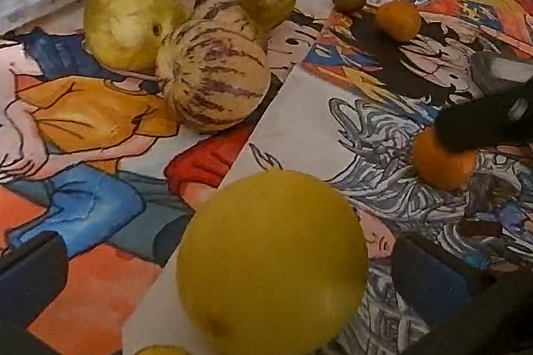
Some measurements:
To grasp the striped pepino melon at <215, 75>, the gripper must open about 1.9 in.
The camera sees the small orange fruit at <444, 168> at a depth of 9.4 in.
Between the striped pepino melon at <215, 75> and the big yellow fruit at <274, 255>, the more distant from the lens is the striped pepino melon.
The estimated distance from the striped pepino melon at <215, 75> to the big yellow fruit at <274, 255> is 4.2 in.
